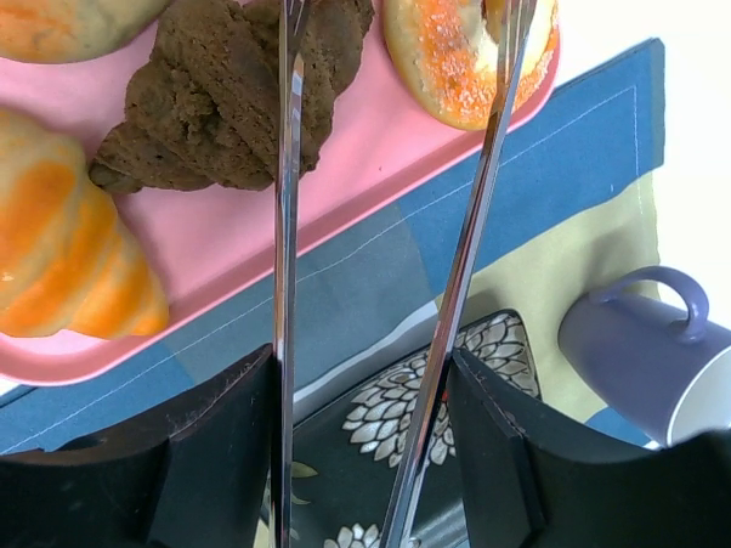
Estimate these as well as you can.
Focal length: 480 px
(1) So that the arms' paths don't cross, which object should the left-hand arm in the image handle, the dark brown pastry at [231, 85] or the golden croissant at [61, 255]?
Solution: the golden croissant
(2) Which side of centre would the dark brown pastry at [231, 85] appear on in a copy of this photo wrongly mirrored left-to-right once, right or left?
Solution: right
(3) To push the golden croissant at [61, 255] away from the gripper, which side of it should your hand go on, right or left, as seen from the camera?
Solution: right
